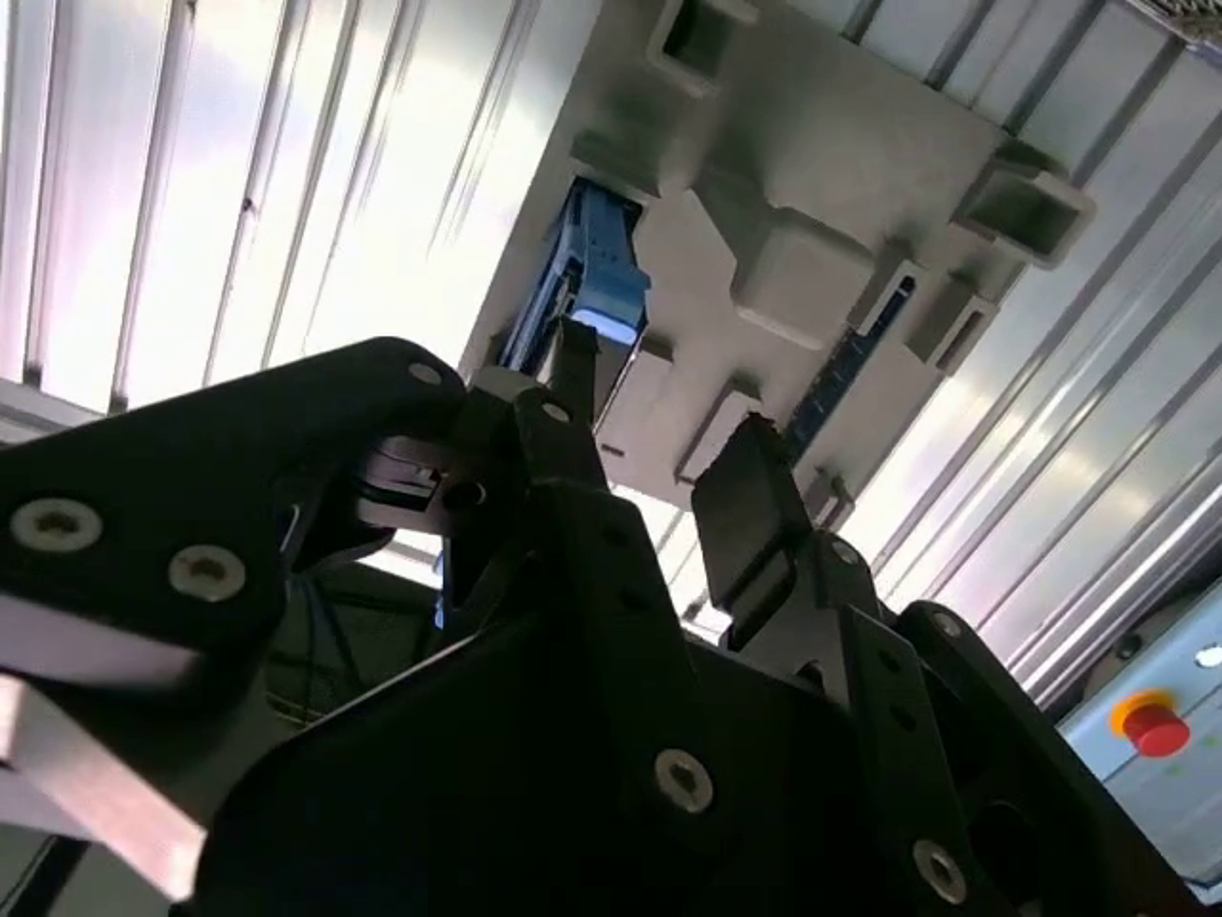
Prompt: How wide is the red button, for grasping purposes (centimetres)?
Response: 2.6 centimetres.

